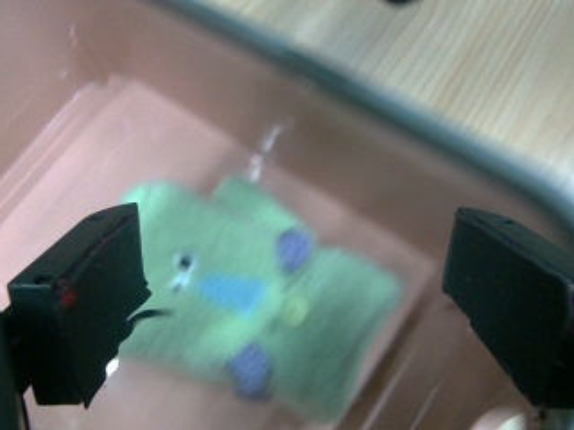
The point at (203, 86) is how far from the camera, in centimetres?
18.1 centimetres
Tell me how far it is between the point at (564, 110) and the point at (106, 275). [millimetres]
240 millimetres
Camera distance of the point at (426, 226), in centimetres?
16.4 centimetres
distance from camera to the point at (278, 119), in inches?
6.4 inches
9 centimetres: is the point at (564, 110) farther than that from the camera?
yes
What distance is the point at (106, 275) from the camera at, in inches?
3.0 inches
